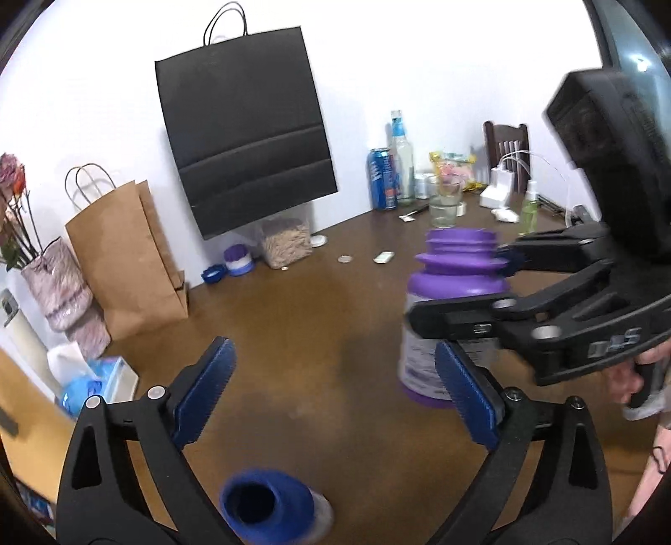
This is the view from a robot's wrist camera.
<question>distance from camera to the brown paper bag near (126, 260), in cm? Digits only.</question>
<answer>34.7</answer>
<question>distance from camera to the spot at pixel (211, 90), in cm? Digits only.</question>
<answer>29.1</answer>
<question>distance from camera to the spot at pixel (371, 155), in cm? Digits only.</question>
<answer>60.9</answer>
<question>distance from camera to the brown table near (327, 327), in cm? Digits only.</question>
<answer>35.1</answer>
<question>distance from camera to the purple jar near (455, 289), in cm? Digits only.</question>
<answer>11.1</answer>
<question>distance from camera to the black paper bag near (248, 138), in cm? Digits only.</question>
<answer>35.0</answer>
